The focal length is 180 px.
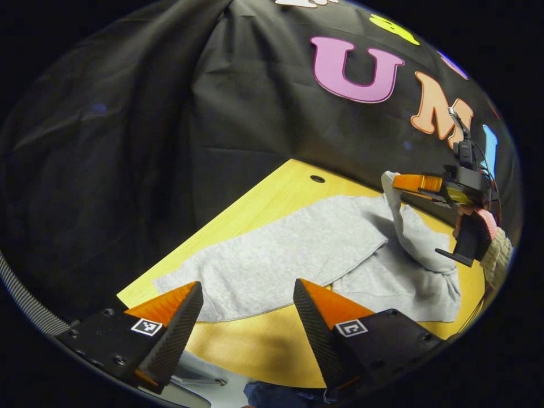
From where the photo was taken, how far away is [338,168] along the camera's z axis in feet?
2.158

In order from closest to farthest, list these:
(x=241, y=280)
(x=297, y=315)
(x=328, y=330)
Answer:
(x=328, y=330) < (x=297, y=315) < (x=241, y=280)

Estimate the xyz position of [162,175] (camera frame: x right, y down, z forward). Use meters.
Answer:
(-0.367, -0.114, 0.525)

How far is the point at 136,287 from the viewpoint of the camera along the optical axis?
0.166 metres

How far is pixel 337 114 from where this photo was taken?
1.782ft

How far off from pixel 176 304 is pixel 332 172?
0.694m

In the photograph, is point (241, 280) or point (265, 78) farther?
point (265, 78)

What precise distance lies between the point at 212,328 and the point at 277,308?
9.0 centimetres

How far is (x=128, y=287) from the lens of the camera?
16.0cm

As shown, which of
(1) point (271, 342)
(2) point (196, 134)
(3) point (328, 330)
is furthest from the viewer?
(2) point (196, 134)

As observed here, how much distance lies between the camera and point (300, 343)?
15.9cm

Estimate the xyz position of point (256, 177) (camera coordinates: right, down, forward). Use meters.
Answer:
(-0.062, -0.125, 0.732)

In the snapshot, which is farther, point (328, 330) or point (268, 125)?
point (268, 125)

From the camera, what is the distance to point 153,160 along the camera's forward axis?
45.5cm

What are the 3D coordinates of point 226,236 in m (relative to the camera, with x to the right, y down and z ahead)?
(-0.078, 0.065, 0.303)

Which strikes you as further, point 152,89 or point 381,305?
point 152,89

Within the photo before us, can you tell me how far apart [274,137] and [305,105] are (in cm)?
18.6

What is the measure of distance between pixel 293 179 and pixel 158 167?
1.430 ft

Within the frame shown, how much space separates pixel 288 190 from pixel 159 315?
0.450 m

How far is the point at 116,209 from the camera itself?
1.171 ft

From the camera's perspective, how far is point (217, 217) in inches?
13.45

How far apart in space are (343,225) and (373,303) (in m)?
0.204

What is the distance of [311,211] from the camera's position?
41.0 centimetres
